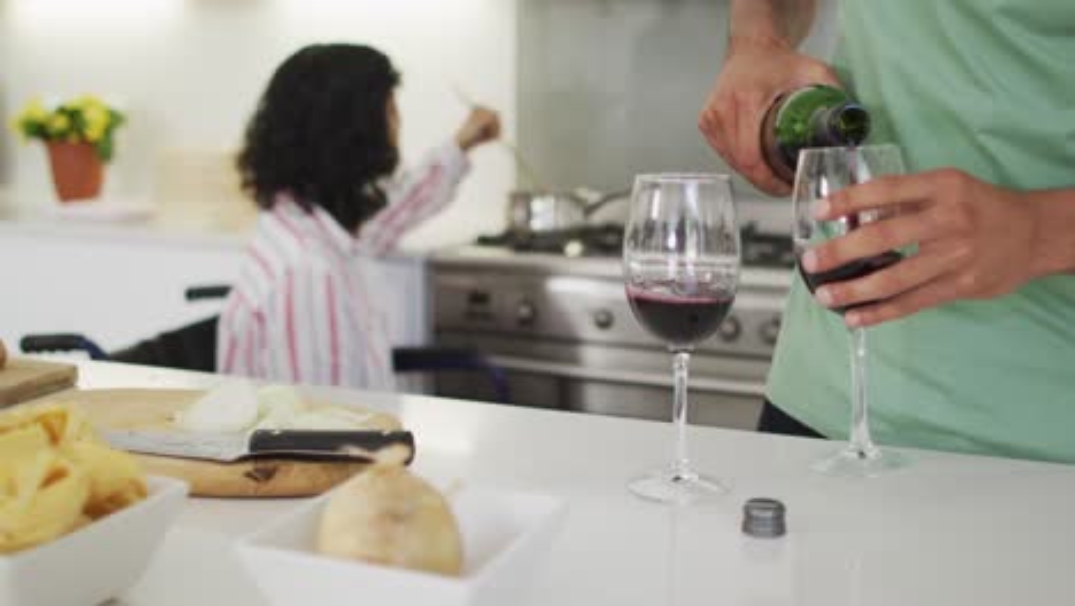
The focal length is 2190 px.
How far does the camera sit from the potato at (391, 522)? (Unit: meters)
Answer: 1.10m
depth of the knife on cutting board at (269, 444)
(Unit: meters)
Answer: 1.41m
Less than 7m from the camera: is that where the cooking pot at (554, 210) is?
Answer: yes
How much deeper does point (609, 384) sit in the image than the dark green wine bottle at (809, 125)? (Unit: meters)
Answer: 1.44m
Between point (207, 33) and the second wine glass with red wine at (681, 294), which is at greater depth?
Answer: point (207, 33)
How far from the camera would you say point (949, 382) is? (Unit: meters)
Answer: 1.62m
From where this photo was taken, how far away is point (816, 340)? (Unit: meters)
Answer: 1.71m
